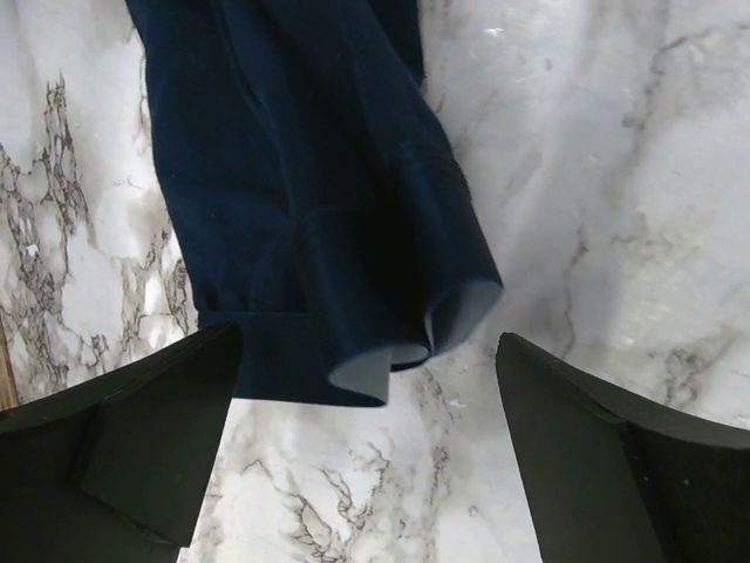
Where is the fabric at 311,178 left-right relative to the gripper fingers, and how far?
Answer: 7mm to the left
